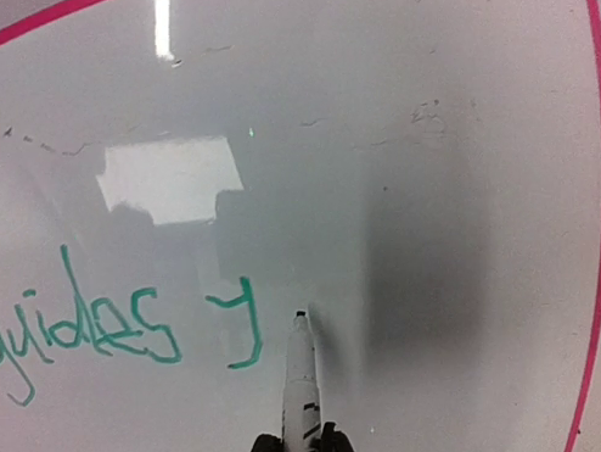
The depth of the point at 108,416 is 165 millimeters.
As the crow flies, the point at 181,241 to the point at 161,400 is 73 millimeters.
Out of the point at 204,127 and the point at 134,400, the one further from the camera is the point at 134,400.
